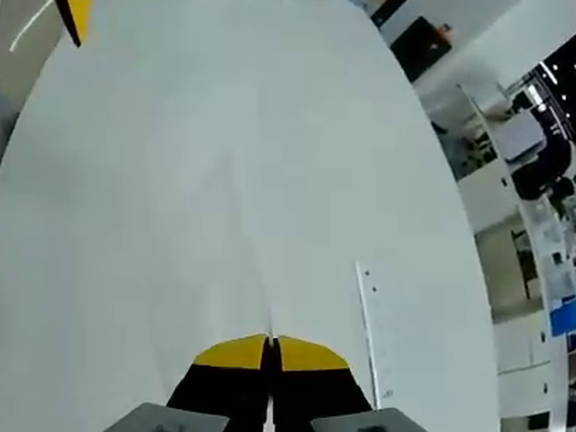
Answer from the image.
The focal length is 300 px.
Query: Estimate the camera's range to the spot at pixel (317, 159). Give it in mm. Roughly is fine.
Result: about 573 millimeters
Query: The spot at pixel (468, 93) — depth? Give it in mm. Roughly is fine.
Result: about 2157 millimeters
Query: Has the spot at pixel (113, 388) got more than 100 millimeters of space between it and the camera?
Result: yes
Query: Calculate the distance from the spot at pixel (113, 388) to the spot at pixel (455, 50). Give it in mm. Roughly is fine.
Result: about 2906 millimeters
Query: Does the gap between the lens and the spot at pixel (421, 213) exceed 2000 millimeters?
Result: no
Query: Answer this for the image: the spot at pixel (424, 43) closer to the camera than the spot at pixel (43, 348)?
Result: no
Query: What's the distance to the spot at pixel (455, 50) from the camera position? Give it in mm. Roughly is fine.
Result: about 2016 millimeters
